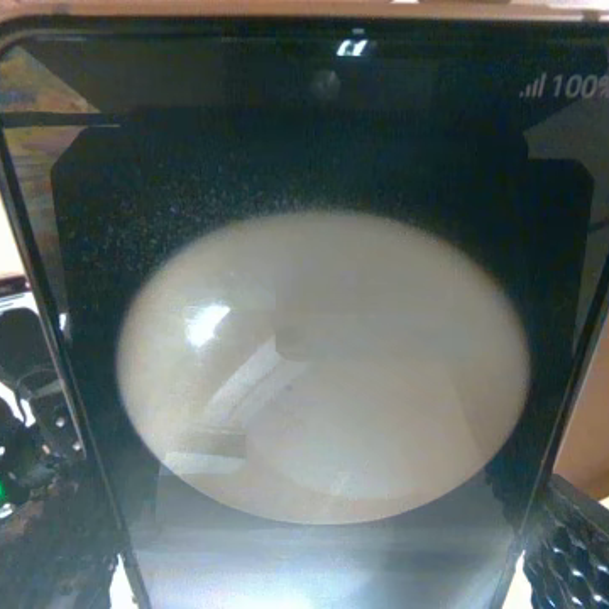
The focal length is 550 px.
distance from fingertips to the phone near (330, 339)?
The fingertips are 38 mm from the phone near (330, 339).
